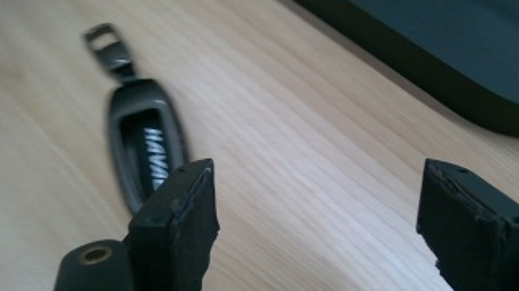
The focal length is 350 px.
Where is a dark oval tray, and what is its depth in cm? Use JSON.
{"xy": [508, 39], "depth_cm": 22.9}
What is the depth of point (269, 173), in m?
0.199
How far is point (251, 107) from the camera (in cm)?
21.4
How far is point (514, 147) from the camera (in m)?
0.203
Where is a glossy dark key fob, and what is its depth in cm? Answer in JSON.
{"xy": [143, 125], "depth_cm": 19.3}
